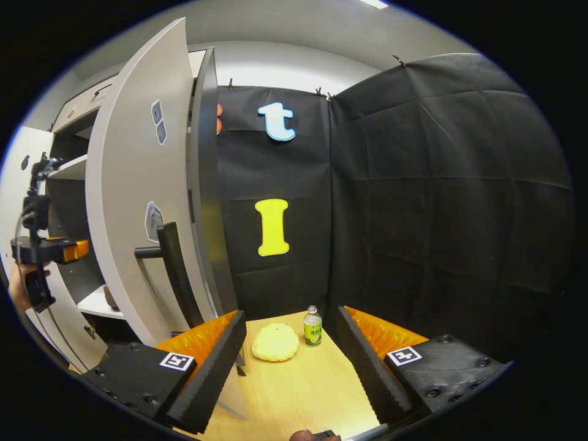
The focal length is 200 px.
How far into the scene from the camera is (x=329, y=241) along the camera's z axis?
1.213m

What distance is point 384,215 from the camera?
812 mm

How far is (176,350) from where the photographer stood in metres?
0.069

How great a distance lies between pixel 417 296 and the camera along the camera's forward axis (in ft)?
2.128

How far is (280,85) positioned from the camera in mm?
1032

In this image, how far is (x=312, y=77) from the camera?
43.19 inches

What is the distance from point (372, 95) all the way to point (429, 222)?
72.2cm

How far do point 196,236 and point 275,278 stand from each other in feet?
2.834

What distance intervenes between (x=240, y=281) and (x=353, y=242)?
2.202 feet

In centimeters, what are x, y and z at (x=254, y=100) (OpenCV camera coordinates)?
(-22.6, -81.5, 95.9)

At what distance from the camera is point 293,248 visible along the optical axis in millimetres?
1140

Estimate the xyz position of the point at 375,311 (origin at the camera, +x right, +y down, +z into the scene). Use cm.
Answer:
(43.6, 53.6, 87.1)

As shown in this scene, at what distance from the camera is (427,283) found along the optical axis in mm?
608

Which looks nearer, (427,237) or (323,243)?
(427,237)

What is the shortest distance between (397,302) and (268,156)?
106.4cm

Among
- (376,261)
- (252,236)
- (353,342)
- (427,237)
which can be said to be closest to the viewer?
(353,342)

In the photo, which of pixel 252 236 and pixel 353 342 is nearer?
pixel 353 342
